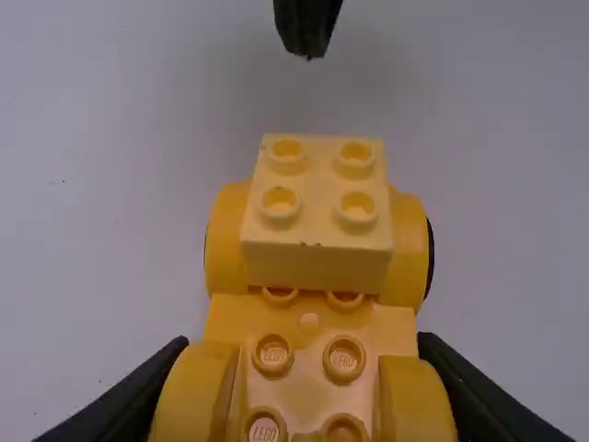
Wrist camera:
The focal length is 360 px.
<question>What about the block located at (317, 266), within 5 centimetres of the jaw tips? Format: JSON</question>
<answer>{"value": true}</answer>
